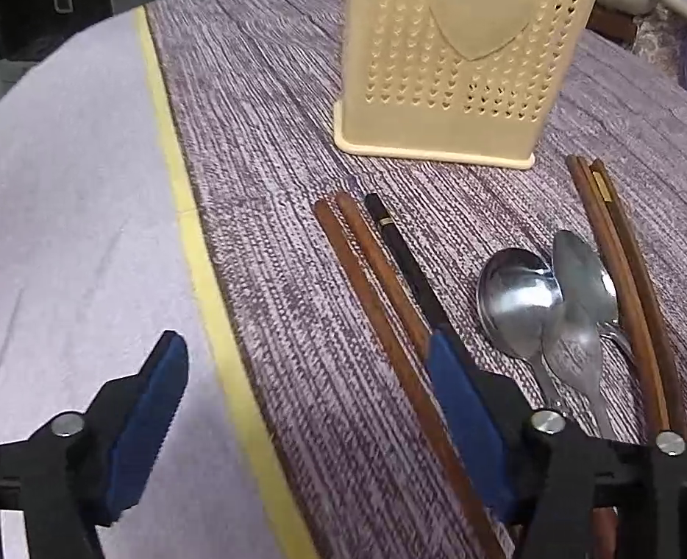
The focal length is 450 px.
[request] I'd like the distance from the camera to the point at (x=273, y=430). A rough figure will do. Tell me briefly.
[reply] It's roughly 0.16 metres from the lens.
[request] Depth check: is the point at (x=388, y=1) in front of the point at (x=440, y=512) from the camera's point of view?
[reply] no
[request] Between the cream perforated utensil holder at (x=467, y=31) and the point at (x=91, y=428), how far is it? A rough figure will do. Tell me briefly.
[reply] They're about 0.23 metres apart.
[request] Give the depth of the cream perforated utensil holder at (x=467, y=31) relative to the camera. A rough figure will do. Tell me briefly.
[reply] Estimated at 0.20 metres.
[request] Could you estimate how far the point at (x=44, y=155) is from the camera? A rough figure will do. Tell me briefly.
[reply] Roughly 0.23 metres from the viewpoint.
